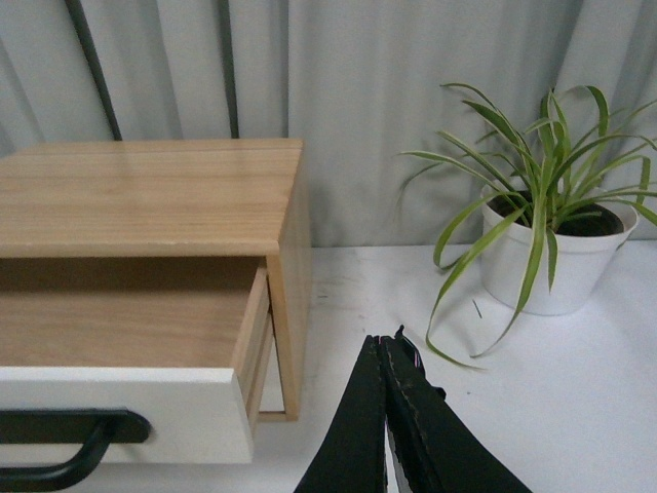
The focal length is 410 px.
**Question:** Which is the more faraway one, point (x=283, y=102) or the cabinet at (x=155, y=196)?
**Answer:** point (x=283, y=102)

